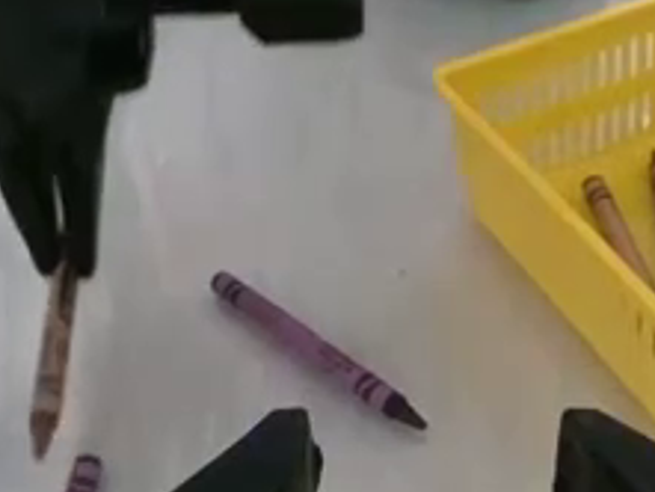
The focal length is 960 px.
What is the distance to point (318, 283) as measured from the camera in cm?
33.6

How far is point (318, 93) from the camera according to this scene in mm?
423

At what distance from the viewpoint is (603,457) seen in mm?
90

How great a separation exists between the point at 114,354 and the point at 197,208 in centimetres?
7.6

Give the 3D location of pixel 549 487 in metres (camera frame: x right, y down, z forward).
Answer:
(0.063, 0.069, 0.269)

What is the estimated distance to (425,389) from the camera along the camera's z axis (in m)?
0.30

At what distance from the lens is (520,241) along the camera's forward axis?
319 millimetres

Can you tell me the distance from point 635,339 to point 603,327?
1.8cm

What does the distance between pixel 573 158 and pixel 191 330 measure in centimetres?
15.7

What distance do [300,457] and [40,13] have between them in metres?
0.14

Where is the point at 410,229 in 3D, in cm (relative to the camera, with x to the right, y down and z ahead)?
(3.1, -0.6, 35.4)

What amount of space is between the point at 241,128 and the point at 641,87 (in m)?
0.16

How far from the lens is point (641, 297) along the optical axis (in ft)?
0.82

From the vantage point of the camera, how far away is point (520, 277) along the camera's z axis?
333mm

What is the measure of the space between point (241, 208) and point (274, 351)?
0.07 meters

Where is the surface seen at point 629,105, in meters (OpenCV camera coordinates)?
(0.114, -0.053, 0.363)

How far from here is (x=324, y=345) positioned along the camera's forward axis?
30.5 cm

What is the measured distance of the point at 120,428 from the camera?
293 mm
